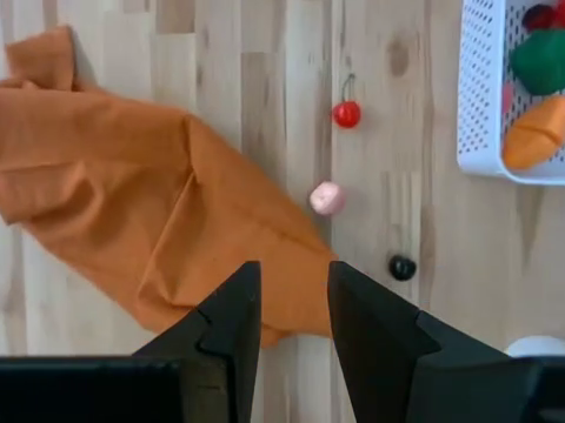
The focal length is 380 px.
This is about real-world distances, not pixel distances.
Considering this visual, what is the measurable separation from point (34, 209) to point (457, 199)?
1.316 feet

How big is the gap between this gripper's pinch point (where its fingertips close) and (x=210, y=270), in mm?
257

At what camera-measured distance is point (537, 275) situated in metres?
0.387

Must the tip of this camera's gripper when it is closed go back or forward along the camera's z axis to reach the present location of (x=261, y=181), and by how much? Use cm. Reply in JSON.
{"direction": "forward", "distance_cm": 23.5}

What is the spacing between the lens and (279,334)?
34.9cm

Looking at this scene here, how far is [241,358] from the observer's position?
67 mm

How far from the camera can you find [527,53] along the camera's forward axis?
1.119 feet

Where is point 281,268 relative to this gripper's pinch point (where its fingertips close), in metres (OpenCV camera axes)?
(-0.006, 0.033, 0.246)

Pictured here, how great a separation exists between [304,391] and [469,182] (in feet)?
0.875

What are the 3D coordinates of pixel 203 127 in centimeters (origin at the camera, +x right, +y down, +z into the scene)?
(-7.0, -7.4, 33.2)

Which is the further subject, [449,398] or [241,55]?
[241,55]

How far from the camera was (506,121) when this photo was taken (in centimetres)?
37.6

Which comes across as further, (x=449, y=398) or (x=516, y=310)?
(x=516, y=310)

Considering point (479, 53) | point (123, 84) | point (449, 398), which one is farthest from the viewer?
point (123, 84)

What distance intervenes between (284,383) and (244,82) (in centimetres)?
30.3

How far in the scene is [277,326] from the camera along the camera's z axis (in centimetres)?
33.7

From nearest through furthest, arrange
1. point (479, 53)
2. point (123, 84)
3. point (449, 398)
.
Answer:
point (449, 398)
point (479, 53)
point (123, 84)

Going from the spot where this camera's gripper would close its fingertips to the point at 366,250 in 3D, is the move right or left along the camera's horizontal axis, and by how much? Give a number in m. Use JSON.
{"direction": "right", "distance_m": 0.078}

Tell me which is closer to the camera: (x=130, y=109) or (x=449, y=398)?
(x=449, y=398)

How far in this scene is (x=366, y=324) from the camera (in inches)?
3.02

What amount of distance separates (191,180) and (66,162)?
112 millimetres

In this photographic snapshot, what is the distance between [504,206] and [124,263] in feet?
1.239

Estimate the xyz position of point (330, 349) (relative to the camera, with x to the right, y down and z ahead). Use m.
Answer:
(0.048, 0.139, 0.384)

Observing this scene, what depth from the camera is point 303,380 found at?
0.385 meters

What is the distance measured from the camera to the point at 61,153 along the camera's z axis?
1.103 ft

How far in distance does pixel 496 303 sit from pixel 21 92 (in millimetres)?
490

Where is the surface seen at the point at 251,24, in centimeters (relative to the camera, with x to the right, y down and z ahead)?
(-3.1, -18.2, 36.8)
